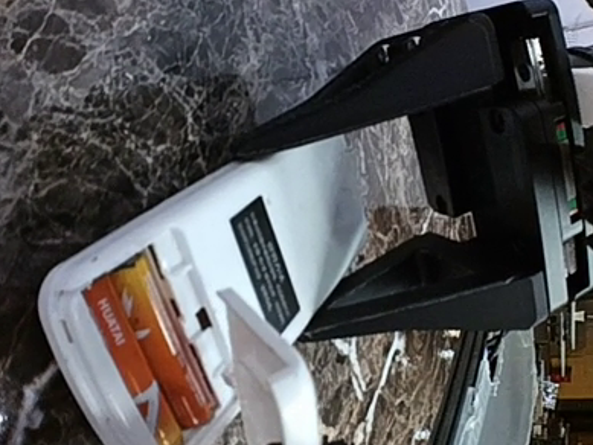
[INFO] distance camera to the spot at <67, 226>: 10.7 centimetres
[INFO] more remote of the spot at <584, 104> and the spot at <328, 162>: The spot at <328, 162>
[INFO] real distance the spot at <67, 226> to the spot at <548, 148>: 13.2 centimetres
[INFO] 3D dist the spot at <522, 320> to the spot at <584, 104>: 7.0 centimetres
[INFO] which nearer the spot at <522, 320> vs the spot at <326, 34>: The spot at <522, 320>
